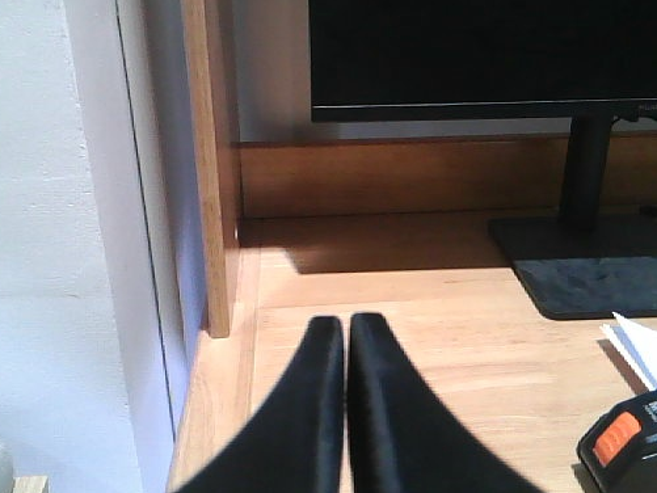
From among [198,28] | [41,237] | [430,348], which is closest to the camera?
[198,28]

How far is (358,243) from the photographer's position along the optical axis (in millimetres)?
643

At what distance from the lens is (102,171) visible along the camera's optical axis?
1.469 ft

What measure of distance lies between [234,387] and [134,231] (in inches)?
6.43

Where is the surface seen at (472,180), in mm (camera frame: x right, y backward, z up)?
(155, -691, 71)

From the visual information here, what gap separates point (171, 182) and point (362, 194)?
0.202 metres

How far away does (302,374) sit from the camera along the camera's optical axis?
0.094 m

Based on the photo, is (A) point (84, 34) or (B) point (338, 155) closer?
(A) point (84, 34)

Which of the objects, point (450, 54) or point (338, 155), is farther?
point (338, 155)

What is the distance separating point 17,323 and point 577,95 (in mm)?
443

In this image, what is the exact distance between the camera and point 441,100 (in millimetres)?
480

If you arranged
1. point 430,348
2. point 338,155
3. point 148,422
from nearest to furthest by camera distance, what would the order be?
point 430,348 → point 148,422 → point 338,155

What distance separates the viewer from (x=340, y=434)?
84 mm

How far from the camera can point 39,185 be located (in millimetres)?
427

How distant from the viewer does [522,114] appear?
486 mm

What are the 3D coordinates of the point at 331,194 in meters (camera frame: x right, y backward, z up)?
(0.002, -0.690, 0.055)

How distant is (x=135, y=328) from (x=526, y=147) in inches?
16.85

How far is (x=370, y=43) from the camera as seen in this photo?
1.515ft

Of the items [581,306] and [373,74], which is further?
[581,306]

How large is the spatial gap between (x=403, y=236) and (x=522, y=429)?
0.276 meters

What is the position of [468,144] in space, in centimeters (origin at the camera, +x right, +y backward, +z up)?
(14.7, -67.2, 10.7)

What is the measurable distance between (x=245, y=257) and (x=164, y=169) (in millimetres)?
111

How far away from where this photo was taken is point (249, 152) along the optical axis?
2.177ft
